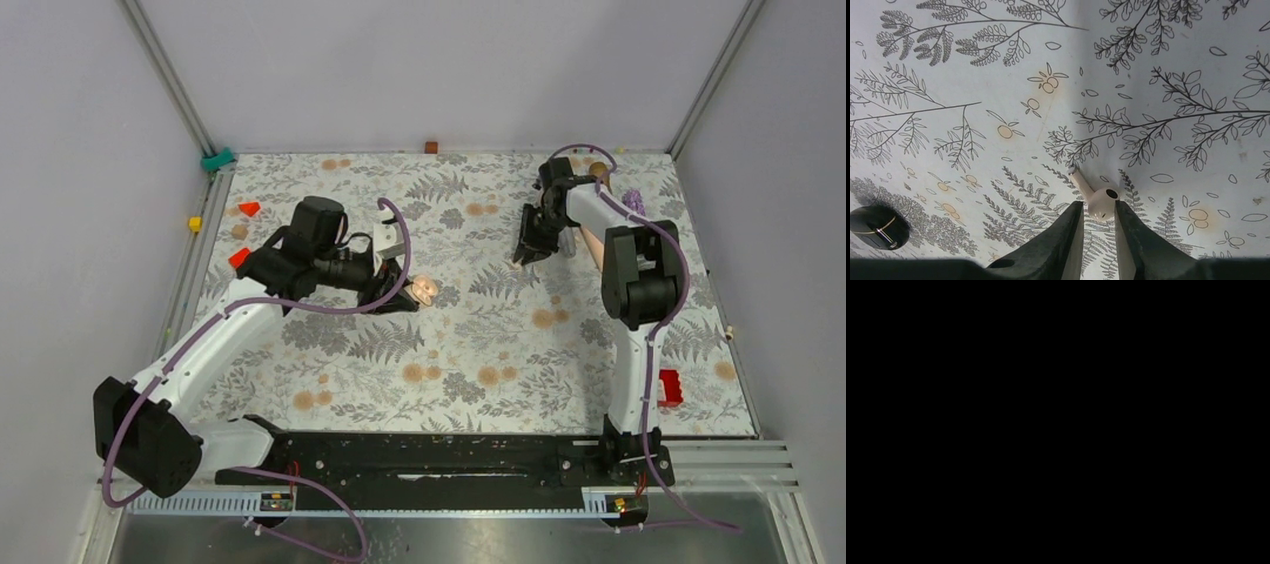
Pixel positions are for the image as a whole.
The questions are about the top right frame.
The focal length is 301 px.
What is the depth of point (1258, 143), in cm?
11.4
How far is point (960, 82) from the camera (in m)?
0.146
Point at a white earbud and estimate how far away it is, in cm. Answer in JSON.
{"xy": [1098, 195], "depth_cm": 15.2}
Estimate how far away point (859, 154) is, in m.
0.223
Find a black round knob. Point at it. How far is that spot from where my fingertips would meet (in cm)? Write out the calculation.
Where the fingertips would meet: at (1098, 207), depth: about 14.9 cm
Black round knob: at (876, 226), depth: about 25.1 cm
Forward = object depth - fingertip depth = 25.1 - 14.9 = 10.2 cm
Right of the fingertips: about -18.9 cm
Down from the fingertips: about 3.0 cm
Straight-line distance = sqrt(forward^2 + right^2 + down^2) = sqrt(10.2^2 + (-18.9)^2 + 3.0^2) = 21.7 cm
